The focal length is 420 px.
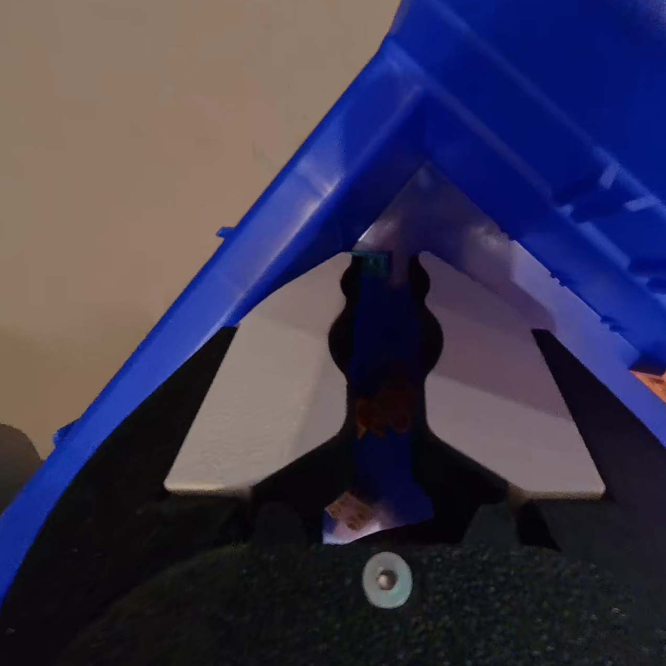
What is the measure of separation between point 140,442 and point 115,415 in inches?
2.18

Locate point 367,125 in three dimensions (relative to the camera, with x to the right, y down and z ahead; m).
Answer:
(0.009, -0.049, 0.094)

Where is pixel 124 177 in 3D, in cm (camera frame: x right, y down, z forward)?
(-7.6, -6.0, 16.4)

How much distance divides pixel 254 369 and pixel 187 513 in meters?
0.029

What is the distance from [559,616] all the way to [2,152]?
219 millimetres

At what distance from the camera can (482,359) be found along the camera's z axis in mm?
84

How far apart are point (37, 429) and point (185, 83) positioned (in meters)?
0.151

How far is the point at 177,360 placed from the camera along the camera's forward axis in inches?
4.61

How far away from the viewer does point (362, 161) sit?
0.097 m

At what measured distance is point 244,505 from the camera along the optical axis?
0.067 meters

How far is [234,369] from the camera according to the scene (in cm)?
8.8

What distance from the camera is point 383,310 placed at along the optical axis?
15.1 cm

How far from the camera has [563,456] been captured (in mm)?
66

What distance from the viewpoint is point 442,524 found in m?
0.160

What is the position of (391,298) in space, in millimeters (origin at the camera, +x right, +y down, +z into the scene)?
(22, -13, 149)

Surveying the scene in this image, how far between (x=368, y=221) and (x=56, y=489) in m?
0.119

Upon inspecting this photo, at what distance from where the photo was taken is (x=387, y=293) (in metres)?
0.149
